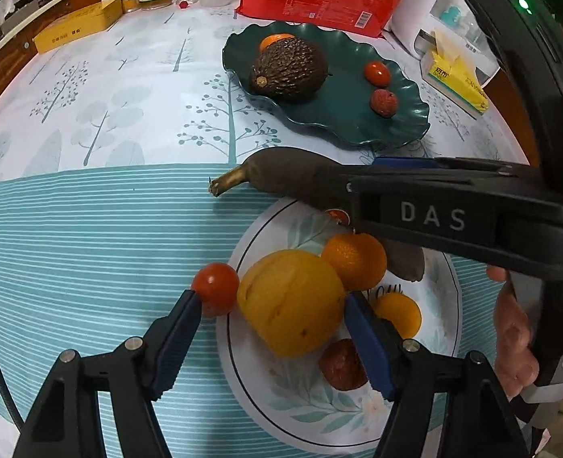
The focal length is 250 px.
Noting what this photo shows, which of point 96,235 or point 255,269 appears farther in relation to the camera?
point 96,235

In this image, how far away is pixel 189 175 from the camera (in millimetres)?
167

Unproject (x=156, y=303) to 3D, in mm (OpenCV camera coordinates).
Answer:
(-75, 45, 131)

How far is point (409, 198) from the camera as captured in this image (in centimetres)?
6.6

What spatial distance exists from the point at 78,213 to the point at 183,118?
118 mm

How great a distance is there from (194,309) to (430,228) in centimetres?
9.5

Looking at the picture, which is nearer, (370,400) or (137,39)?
(370,400)

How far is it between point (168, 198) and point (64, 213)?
91 mm

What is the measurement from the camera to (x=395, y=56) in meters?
0.34

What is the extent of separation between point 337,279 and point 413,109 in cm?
24.3

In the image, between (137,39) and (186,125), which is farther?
(137,39)

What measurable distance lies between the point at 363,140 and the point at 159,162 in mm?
166

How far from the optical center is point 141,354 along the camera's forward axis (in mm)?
65

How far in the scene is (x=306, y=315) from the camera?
9.9cm

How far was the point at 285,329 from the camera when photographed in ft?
0.32

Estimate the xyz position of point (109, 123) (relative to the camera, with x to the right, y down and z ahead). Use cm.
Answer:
(-15.6, -9.8, 17.2)

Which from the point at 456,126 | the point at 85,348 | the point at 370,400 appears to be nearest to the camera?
the point at 85,348

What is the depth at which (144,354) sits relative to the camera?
6.6cm

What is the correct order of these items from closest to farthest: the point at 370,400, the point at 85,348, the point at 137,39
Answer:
the point at 85,348 → the point at 370,400 → the point at 137,39

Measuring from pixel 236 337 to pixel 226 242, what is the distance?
0.194ft

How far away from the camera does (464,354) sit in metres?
0.16

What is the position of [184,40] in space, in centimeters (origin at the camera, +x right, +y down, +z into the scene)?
(-12.6, -25.5, 24.3)

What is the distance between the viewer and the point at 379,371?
67mm
